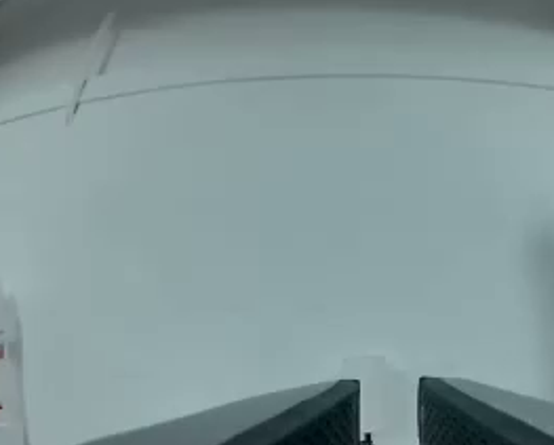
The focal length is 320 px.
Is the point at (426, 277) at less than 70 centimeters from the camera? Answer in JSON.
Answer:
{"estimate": false}
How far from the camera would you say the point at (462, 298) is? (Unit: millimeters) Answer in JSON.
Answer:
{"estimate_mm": 866}
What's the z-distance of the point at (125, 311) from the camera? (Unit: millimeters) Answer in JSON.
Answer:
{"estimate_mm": 1160}
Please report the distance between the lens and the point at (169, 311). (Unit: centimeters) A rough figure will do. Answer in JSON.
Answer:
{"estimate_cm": 111}
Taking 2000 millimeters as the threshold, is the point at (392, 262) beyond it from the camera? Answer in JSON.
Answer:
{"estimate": false}
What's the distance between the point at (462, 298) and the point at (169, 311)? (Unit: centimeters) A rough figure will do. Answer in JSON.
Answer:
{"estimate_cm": 97}
